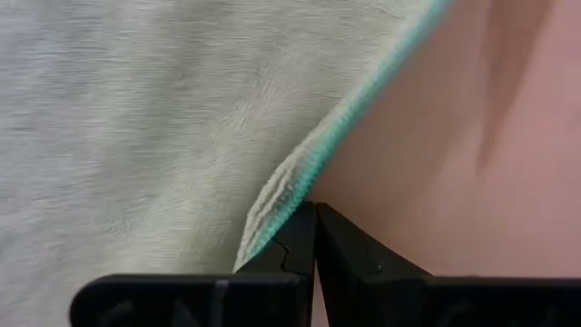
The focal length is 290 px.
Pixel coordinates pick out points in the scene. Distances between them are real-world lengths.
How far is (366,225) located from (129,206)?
0.303 ft

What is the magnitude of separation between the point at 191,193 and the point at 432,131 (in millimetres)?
99

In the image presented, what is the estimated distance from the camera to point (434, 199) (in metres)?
0.118

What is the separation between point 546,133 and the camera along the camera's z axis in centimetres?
12.2

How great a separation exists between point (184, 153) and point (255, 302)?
3.59 inches

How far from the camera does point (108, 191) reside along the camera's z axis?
111 mm

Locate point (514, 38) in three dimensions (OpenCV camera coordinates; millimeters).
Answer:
(92, -53, 121)

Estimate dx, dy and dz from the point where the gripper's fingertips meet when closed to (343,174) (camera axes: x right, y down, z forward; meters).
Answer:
(0.010, -0.016, 0.006)

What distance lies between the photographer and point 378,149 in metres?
0.116

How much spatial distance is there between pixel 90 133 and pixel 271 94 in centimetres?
6.9

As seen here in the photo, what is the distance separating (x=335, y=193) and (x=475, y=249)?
63 millimetres

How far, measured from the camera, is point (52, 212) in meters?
0.108

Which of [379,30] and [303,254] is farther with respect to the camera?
[379,30]

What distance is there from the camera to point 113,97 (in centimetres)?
10.6

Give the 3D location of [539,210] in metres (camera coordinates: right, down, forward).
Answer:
(0.103, 0.018, 0.121)

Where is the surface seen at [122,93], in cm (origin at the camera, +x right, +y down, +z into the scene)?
(-6.2, -2.7, 10.6)

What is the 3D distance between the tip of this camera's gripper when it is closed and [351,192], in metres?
0.017

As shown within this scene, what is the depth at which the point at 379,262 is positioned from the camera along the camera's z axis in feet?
0.204

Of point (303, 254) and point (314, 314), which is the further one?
point (314, 314)

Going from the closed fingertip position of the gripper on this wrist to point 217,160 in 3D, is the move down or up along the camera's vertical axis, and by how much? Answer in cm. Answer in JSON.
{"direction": "up", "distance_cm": 2.2}

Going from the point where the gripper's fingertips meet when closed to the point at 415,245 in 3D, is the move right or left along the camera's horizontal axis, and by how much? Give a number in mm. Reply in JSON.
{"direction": "right", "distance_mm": 39}

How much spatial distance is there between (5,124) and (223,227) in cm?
8.5

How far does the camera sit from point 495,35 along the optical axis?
120 millimetres

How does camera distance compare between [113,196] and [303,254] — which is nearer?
[303,254]

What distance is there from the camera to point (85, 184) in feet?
0.359
